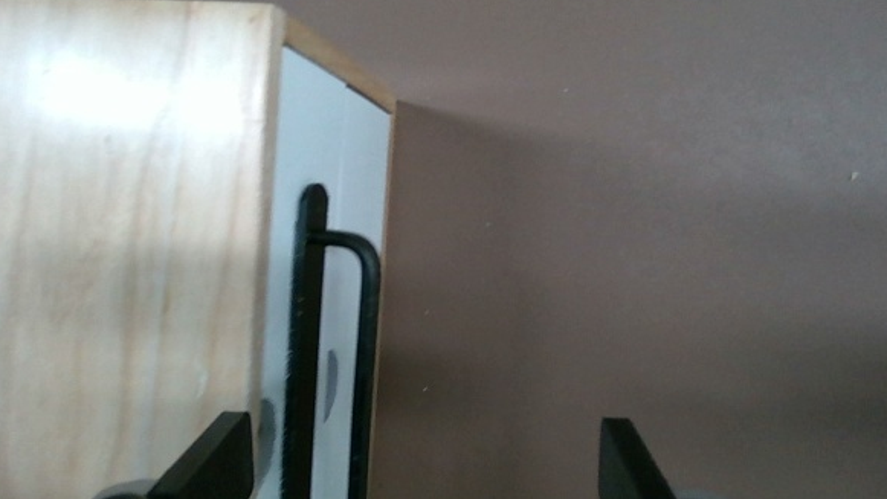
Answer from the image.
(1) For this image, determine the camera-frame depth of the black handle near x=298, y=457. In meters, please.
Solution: 0.251
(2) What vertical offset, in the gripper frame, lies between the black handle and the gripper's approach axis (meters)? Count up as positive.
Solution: -0.043
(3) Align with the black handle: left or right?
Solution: left
